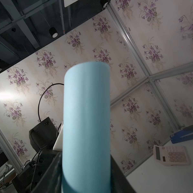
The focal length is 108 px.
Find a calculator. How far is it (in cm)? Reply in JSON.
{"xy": [171, 154], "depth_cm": 59.2}
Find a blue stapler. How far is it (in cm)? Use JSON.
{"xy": [186, 133], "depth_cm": 63.1}
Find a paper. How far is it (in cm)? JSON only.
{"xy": [86, 117], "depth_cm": 6.9}
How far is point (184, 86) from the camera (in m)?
0.609
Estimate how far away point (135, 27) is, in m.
0.686
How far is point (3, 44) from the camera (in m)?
2.542
